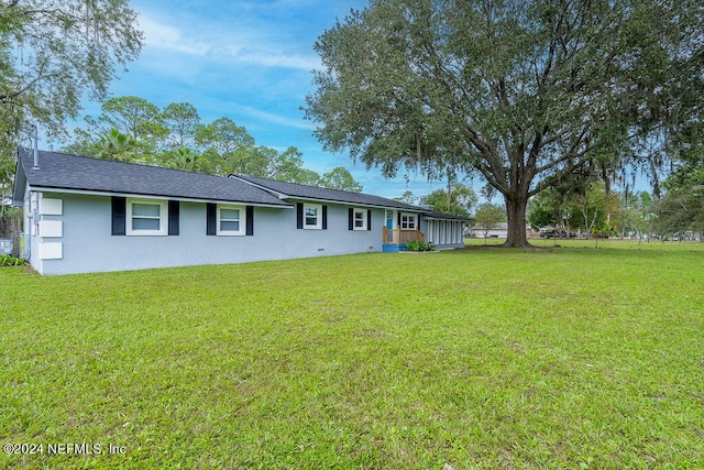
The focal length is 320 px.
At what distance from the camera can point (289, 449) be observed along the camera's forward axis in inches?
74.0

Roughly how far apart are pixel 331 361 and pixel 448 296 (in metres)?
3.41

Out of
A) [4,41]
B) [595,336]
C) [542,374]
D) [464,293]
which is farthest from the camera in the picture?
[4,41]

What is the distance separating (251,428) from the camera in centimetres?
204

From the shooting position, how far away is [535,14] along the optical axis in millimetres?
13070

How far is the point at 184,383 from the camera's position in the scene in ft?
8.51

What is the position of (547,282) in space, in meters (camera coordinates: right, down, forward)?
(4.54, 1.10, 7.46)

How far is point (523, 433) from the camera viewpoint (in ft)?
6.63

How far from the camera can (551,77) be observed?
45.8ft

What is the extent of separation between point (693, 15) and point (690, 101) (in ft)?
9.63

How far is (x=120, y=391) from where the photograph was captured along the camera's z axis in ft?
8.09

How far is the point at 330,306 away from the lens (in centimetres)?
508

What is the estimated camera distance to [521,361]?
3.04 meters

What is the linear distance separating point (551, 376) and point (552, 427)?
0.78 m

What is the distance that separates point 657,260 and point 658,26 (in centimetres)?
875

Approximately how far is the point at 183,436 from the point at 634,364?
149 inches

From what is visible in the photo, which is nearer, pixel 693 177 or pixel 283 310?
pixel 283 310

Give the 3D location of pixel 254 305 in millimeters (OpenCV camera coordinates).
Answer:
(-1544, 1117, 5094)

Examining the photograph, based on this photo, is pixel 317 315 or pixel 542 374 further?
pixel 317 315

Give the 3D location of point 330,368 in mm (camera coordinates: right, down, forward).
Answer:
(-193, 1200, 2895)

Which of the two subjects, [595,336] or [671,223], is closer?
[595,336]

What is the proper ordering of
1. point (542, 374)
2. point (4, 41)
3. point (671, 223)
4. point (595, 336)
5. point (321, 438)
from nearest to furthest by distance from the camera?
point (321, 438)
point (542, 374)
point (595, 336)
point (4, 41)
point (671, 223)

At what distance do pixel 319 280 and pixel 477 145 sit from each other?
12.7m
